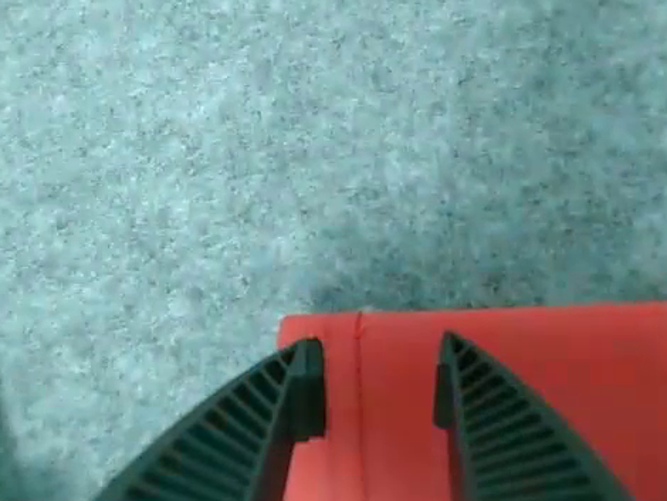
Input: camera to the surface at [189, 290] distance pls
Output: 16.9 centimeters, roughly.
Input: How far does the surface at [291, 232] lie from the point of view of this shot?
Output: Somewhere near 16.6 centimeters.
Input: How much distance separates the camera from the surface at [518, 257]?
Output: Around 14.9 centimeters.
Input: distance camera the surface at [602, 19]
Output: Its depth is about 15.6 centimeters.
Input: Along the viewing direction, how far away is the surface at [542, 359]?
Output: It's about 13.0 centimeters away.
